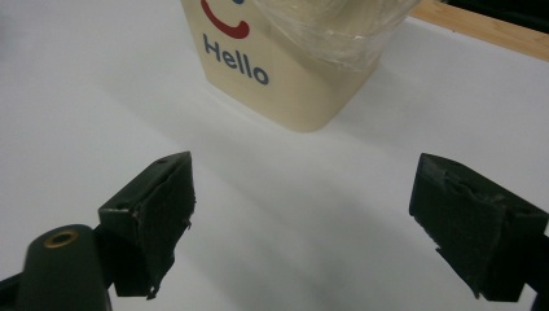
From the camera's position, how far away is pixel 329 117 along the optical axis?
24.0cm

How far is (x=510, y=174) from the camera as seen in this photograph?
0.219 metres

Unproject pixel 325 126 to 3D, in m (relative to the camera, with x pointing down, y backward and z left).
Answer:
(-0.025, -0.248, -0.045)

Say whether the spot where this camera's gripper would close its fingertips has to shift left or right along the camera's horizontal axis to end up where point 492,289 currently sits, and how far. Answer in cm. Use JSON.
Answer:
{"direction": "right", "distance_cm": 4.3}

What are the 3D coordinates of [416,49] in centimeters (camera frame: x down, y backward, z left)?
(-11.5, -30.7, -15.6)

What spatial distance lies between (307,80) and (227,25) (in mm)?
68

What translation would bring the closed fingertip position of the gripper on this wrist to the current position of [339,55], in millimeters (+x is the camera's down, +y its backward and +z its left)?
(-64, -50, -29)

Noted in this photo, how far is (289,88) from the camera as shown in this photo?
20.4 cm

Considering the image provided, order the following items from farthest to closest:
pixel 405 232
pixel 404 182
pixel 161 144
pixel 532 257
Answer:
pixel 161 144 > pixel 404 182 > pixel 405 232 > pixel 532 257

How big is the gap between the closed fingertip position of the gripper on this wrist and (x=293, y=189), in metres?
0.103

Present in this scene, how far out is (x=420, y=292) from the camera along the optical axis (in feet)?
0.567

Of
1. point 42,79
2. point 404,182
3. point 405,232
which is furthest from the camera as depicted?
point 42,79

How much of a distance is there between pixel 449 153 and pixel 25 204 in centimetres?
33.4

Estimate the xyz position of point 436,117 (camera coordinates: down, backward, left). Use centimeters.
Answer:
(-3.4, -25.2, -14.7)

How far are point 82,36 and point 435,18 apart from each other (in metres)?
0.449

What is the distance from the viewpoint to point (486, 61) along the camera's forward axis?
294 millimetres

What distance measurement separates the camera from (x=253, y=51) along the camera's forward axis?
198 millimetres

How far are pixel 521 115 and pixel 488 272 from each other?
0.859ft

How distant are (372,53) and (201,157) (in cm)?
14.8

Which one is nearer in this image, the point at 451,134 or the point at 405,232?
the point at 405,232

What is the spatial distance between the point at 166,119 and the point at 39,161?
106mm

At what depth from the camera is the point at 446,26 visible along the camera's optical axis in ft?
1.201

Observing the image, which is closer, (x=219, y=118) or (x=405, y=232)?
(x=405, y=232)

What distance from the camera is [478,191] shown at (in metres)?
0.069

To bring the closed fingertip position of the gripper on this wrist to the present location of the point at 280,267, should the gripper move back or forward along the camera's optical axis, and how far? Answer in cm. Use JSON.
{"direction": "forward", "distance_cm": 7.0}

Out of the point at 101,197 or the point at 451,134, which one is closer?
the point at 101,197

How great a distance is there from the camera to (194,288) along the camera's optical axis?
6.93 inches
